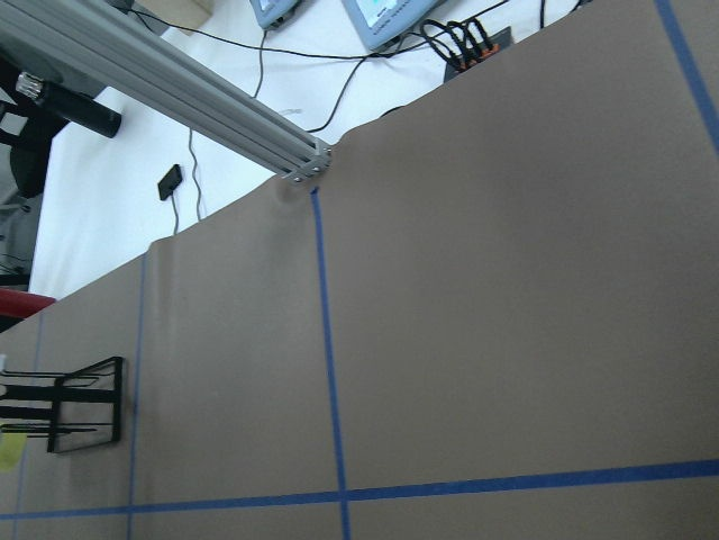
- For this image, determine the depth of the spot at pixel x=142, y=204.
- ~1107 millimetres
- Ranking the spot at pixel x=618, y=71 and the spot at pixel x=442, y=81 by distance from the camera, which comes out farther?
- The spot at pixel x=442, y=81
- In this picture, how far from the camera is the spot at pixel x=312, y=209?
- ~693 millimetres
- Taking the spot at pixel x=688, y=95 as the closer one, how much farther is the spot at pixel x=389, y=62?
- ~285 millimetres
